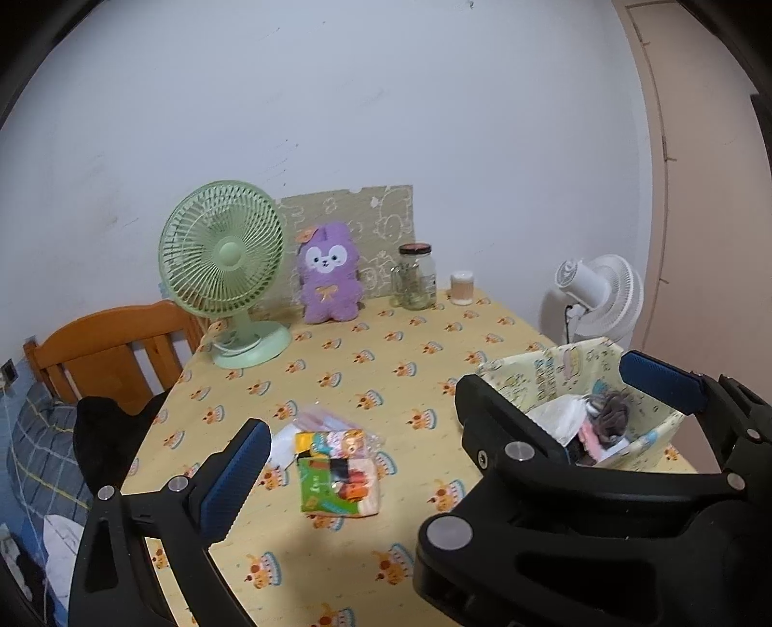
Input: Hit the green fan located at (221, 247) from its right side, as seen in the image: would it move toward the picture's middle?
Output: no
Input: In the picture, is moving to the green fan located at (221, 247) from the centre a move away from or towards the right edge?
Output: away from
